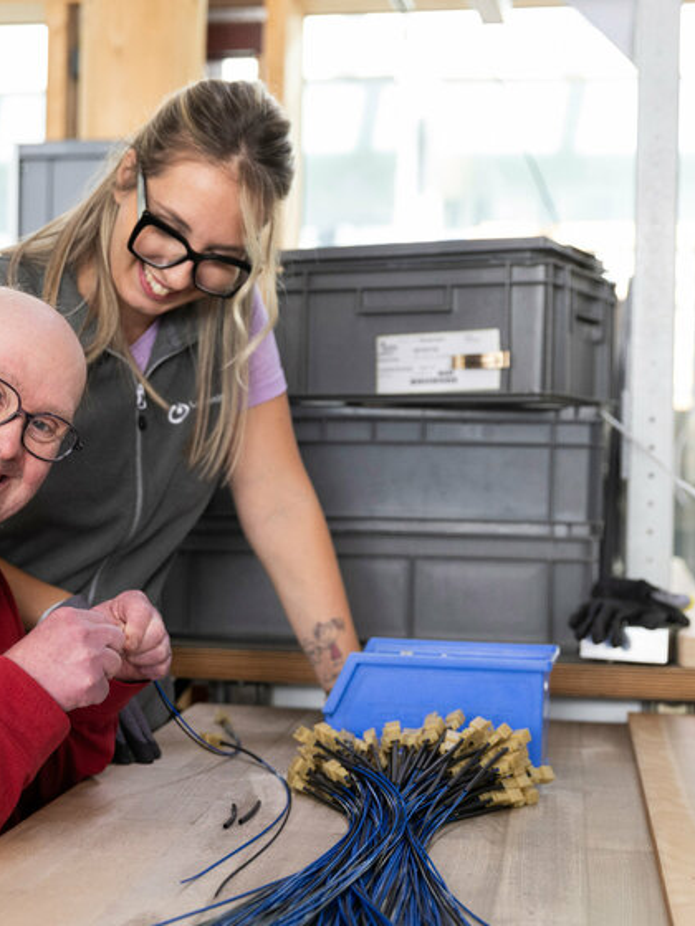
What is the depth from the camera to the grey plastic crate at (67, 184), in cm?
239.3
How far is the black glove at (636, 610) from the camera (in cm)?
188.4
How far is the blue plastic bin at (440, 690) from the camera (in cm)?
139.7
